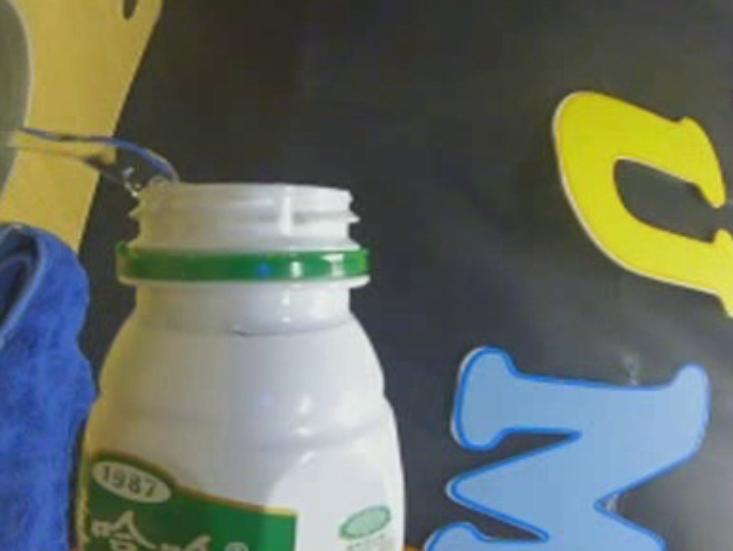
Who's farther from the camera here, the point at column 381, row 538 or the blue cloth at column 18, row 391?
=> the blue cloth at column 18, row 391
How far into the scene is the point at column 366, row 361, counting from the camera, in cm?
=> about 9.8 cm
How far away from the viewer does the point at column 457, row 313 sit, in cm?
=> about 52.2 cm
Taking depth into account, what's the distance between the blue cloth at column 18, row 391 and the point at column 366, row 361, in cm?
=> about 24.0 cm
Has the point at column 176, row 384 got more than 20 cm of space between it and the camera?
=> nope
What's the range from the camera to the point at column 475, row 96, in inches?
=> about 20.7 in
